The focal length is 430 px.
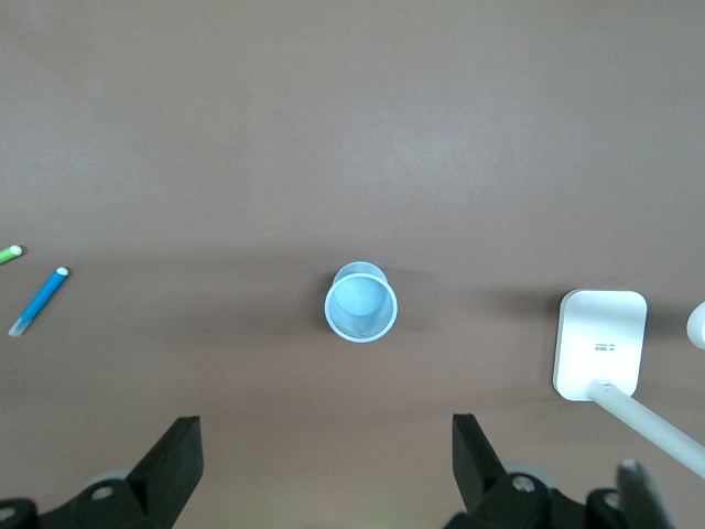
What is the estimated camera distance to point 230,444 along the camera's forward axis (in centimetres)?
66.8

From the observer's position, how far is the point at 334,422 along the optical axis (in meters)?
0.660

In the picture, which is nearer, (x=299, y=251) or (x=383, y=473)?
(x=299, y=251)

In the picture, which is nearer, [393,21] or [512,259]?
[393,21]

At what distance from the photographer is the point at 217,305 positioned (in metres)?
0.632

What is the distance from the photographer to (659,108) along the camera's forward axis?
1.895 feet

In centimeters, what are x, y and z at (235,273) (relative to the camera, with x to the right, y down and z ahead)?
(-17.5, 1.1, 62.3)

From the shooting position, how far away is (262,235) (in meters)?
0.614

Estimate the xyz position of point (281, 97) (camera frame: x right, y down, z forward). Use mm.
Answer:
(-101, -231, 583)

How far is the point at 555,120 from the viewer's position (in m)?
0.582

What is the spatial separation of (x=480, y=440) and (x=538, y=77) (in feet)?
1.907

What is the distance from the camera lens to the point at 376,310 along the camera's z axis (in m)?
0.610

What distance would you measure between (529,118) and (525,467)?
529 mm

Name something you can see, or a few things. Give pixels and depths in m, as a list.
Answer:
- blue cup (360, 303): 0.619 m
- blue marker (39, 300): 0.620 m

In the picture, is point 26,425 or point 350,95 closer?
point 350,95

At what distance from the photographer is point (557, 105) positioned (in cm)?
57.9

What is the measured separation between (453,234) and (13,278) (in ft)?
2.138

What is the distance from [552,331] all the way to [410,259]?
0.239 meters
